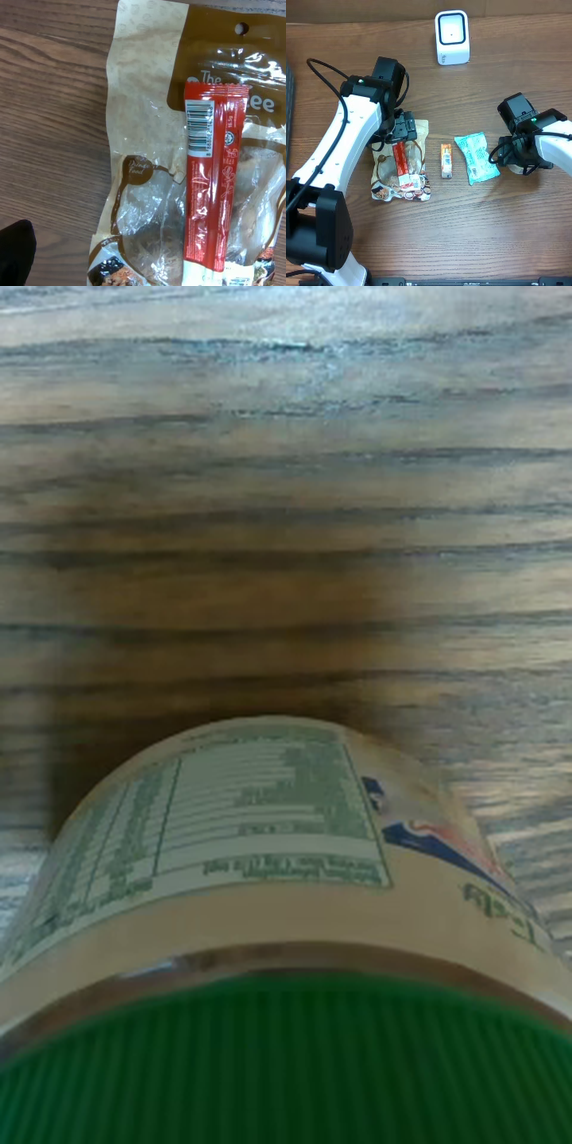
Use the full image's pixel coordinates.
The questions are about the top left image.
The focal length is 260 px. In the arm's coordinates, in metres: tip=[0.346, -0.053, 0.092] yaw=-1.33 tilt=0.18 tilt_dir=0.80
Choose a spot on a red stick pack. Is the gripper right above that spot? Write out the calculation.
Red stick pack: pixel (209, 182)
Going straight down, the gripper lands at: (176, 163)
Error right in the picture ~ 0.021 m
Error up in the picture ~ -0.008 m
Picture right, in the arm's axes = (cos(yaw), sin(yaw)) = (cos(-1.33), sin(-1.33)) = (0.238, -0.971)
Picture up, in the arm's axes = (-sin(yaw), cos(yaw)) = (0.971, 0.238)
Move = error right * picture right + error up * picture up = 0.021 * (0.238, -0.971) + (-0.008) * (0.971, 0.238) = (-0.003, -0.022) m
Goal = tip + move = (0.346, -0.053) + (-0.003, -0.022) = (0.343, -0.075) m
Length of the move = sqrt((-0.003)**2 + (-0.022)**2) = 0.022 m
Lined up (within 0.02 m)? 0.022 >= 0.02, so no
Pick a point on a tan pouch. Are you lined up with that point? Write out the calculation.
Tan pouch: pixel (150, 95)
Going straight down, the gripper lands at: (176, 163)
Error right in the picture ~ -0.016 m
Error up in the picture ~ 0.041 m
Picture right, in the arm's axes = (cos(yaw), sin(yaw)) = (cos(-1.33), sin(-1.33)) = (0.238, -0.971)
Picture up, in the arm's axes = (-sin(yaw), cos(yaw)) = (0.971, 0.238)
Move = error right * picture right + error up * picture up = -0.016 * (0.238, -0.971) + 0.041 * (0.971, 0.238) = (0.036, 0.025) m
Goal = tip + move = (0.346, -0.053) + (0.036, 0.025) = (0.382, -0.028) m
Length of the move = sqrt(0.036**2 + 0.025**2) = 0.044 m
Lined up (within 0.02 m)? 0.044 >= 0.02, so no
